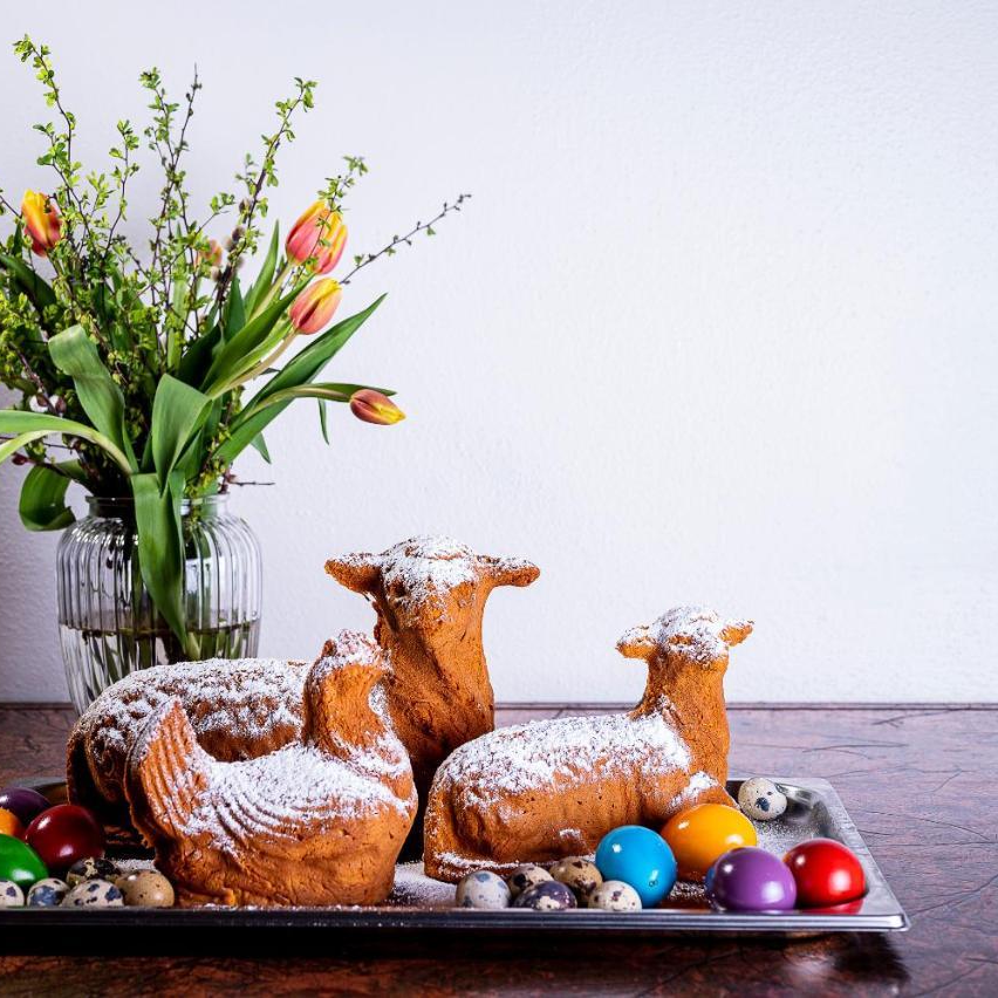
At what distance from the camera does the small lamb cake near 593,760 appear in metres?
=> It's about 1.1 m away.
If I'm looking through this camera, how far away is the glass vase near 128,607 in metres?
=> Somewhere near 1.4 m.
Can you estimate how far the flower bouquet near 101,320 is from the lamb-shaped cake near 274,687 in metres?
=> That's roughly 0.3 m.
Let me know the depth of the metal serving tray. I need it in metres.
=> Maybe 1.1 m.
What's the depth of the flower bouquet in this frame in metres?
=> The camera is 1.4 m from the flower bouquet.
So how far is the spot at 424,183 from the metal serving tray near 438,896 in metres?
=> Best guess: 0.7 m.
